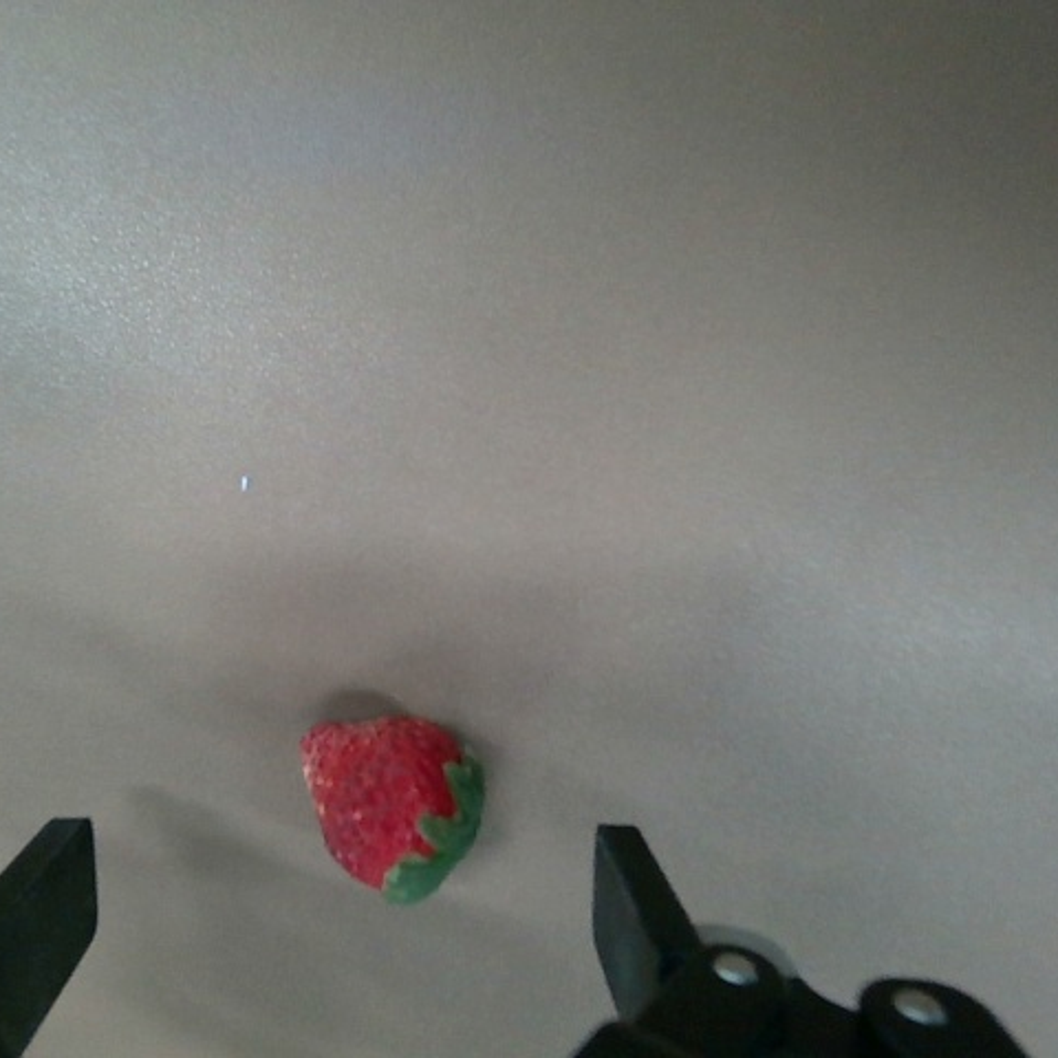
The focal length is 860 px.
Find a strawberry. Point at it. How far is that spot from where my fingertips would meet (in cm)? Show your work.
Where the fingertips would meet: at (352, 843), depth ≈ 16.4 cm
Strawberry: at (395, 787), depth ≈ 14.8 cm
Ahead = object depth - fingertip depth = 14.8 - 16.4 = -1.6 cm
Right of the fingertips ≈ 0.8 cm
Down from the fingertips ≈ -1.5 cm
Straight-line distance = √(ahead² + right² + down²) = √((-1.6)² + 0.8² + (-1.5)²) = 2.3 cm
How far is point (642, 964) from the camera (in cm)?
11.8
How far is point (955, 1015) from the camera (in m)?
0.093
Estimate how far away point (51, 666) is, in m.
0.171
